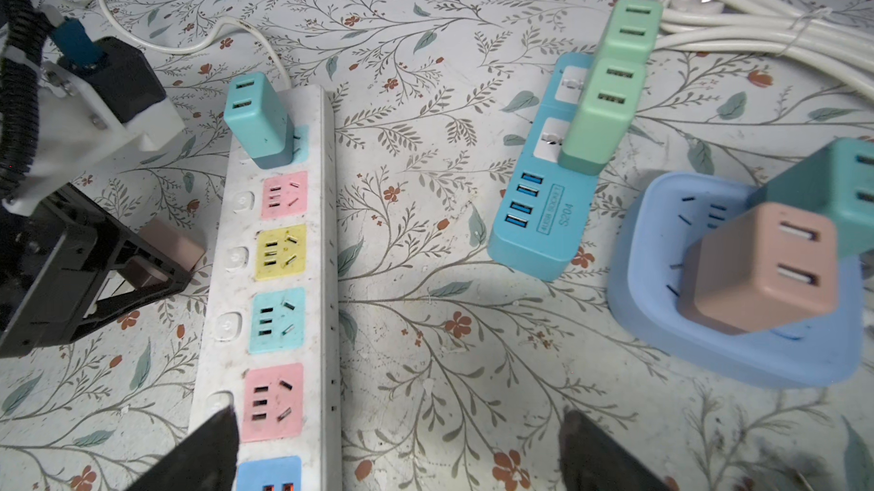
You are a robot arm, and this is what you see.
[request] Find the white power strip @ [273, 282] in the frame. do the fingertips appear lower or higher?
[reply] lower
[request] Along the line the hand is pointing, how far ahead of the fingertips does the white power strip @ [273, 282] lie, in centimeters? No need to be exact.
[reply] 11
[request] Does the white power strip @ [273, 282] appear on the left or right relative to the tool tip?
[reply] left
